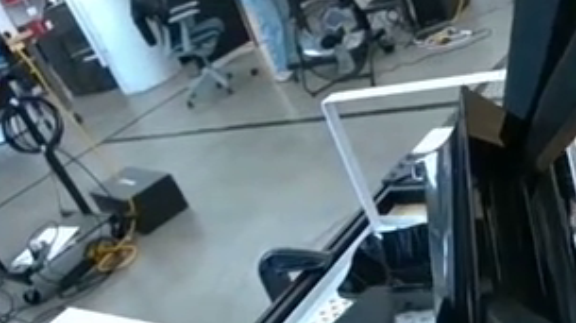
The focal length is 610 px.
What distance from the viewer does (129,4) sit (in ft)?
17.726

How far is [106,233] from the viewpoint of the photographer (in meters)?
3.230

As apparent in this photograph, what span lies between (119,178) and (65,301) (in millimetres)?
815

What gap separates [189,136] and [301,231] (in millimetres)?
2110

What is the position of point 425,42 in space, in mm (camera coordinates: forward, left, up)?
(4141, -944, 808)

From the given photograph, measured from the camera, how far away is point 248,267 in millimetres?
2489

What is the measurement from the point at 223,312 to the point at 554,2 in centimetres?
224.2

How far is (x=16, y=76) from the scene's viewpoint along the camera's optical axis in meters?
3.103

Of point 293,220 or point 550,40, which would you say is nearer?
point 550,40

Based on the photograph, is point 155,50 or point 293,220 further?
point 155,50

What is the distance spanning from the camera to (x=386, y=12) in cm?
450.9

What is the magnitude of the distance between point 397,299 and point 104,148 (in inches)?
179.32

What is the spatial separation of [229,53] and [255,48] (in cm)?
23.4

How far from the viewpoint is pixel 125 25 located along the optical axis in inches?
212.89

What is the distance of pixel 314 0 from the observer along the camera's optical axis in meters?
4.585

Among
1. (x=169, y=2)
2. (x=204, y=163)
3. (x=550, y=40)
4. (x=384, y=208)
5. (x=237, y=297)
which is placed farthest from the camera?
(x=169, y=2)

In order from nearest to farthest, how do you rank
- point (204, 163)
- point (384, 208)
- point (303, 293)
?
point (303, 293)
point (384, 208)
point (204, 163)

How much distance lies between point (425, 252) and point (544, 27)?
1.358 ft

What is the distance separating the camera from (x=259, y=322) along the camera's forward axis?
0.547m

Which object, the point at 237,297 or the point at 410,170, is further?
the point at 237,297

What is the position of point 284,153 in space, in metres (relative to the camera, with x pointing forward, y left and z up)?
(3.476, 0.009, 0.037)

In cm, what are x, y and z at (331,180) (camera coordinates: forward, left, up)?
(290.5, -21.3, -9.2)

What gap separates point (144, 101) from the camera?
216.97 inches
